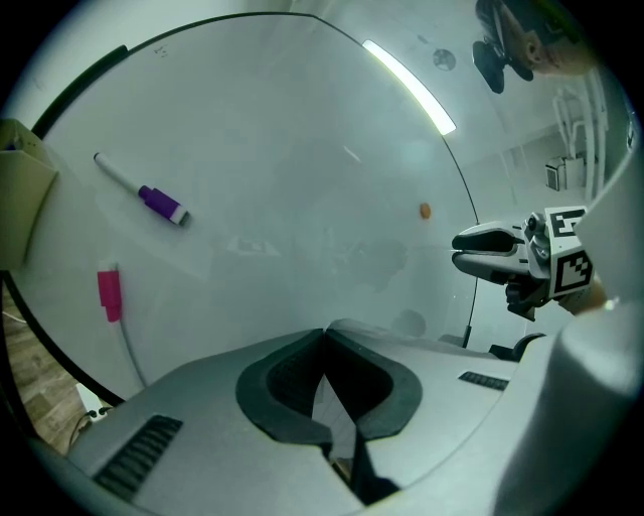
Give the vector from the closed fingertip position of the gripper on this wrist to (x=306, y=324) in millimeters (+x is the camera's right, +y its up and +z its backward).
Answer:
(-23, -11, -29)

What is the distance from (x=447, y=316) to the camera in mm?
312

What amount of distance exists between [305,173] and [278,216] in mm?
55

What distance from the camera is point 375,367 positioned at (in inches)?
2.32

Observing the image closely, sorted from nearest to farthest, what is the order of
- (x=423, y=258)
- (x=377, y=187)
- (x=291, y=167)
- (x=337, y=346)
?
1. (x=337, y=346)
2. (x=291, y=167)
3. (x=377, y=187)
4. (x=423, y=258)

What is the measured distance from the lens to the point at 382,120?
0.213 meters

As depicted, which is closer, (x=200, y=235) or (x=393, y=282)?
(x=200, y=235)

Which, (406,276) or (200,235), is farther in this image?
(406,276)

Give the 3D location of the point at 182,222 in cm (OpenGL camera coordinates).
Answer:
(-10.0, 2.5, -8.5)

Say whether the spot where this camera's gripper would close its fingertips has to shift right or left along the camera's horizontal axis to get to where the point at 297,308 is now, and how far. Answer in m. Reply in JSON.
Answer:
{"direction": "left", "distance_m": 0.031}

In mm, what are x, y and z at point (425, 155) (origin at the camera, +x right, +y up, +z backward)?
(246, 241, -282)

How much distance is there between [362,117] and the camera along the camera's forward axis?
7.42 inches

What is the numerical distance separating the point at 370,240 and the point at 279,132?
0.159 metres

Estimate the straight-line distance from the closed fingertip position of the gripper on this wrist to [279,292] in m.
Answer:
0.054

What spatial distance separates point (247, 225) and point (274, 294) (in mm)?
64

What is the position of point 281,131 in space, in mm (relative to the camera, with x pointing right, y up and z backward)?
(-44, 134, -132)

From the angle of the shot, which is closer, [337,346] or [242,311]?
[337,346]

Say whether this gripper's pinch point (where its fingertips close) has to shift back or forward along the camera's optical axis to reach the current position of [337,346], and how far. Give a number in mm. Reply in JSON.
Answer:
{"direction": "back", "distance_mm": 23}

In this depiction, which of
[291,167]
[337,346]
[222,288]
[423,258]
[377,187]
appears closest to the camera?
[337,346]

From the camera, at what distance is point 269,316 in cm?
12.4

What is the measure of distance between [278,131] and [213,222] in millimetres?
115

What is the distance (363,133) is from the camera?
0.610 feet

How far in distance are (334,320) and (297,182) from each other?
0.478 feet

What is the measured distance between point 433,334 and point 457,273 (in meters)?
0.205

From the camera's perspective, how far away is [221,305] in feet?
0.353

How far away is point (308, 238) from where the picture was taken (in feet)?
0.469

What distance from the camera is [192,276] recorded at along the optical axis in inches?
3.88
